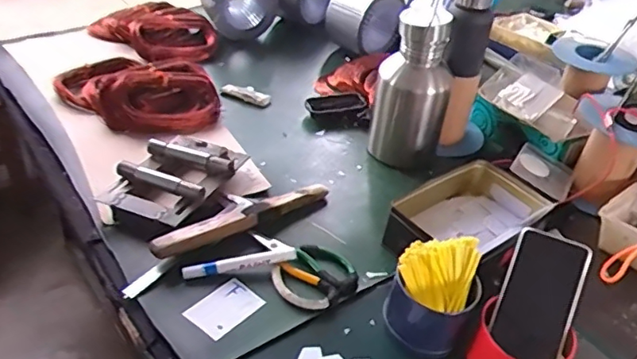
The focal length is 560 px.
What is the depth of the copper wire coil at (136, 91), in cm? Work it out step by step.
Opposite edges: (55, 91), (219, 98)
Physical span ≈ 28.7 cm
Span in pixels = √((219 − 55)² + (98 − 91)²) = 164 px
Depth = focal length × physical span / span in pixels = 560 × 28.7 / 164 = 98.0 cm
